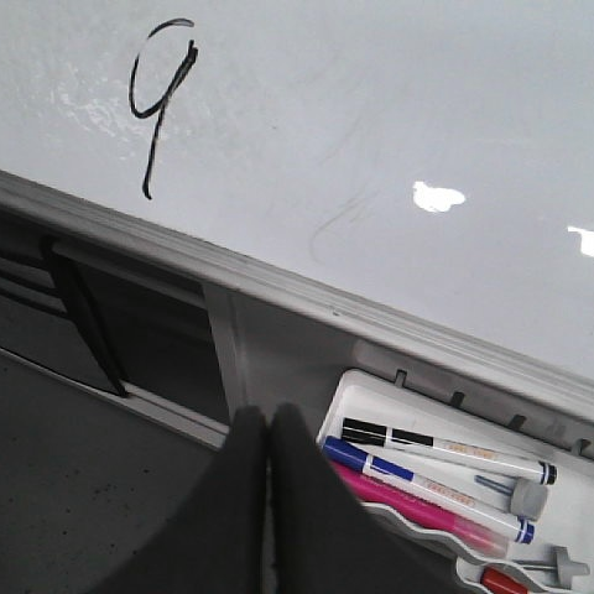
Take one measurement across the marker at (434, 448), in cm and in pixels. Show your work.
Real span ≈ 14.3 cm
Opposite edges: (343, 428), (555, 475)
Apparent span = √((555 − 343)² + (475 − 428)²) = 217 px
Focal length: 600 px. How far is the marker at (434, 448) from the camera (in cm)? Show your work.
Distance = focal length × real span ÷ apparent span = 600 × 14.3 ÷ 217 = 39.5 cm
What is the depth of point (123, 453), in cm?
115.8
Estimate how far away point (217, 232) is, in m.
0.330
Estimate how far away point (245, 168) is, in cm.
31.7
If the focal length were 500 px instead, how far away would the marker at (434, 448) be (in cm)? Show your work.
Distance = focal length × real span ÷ apparent span = 500 × 14.3 ÷ 217 = 32.9 cm
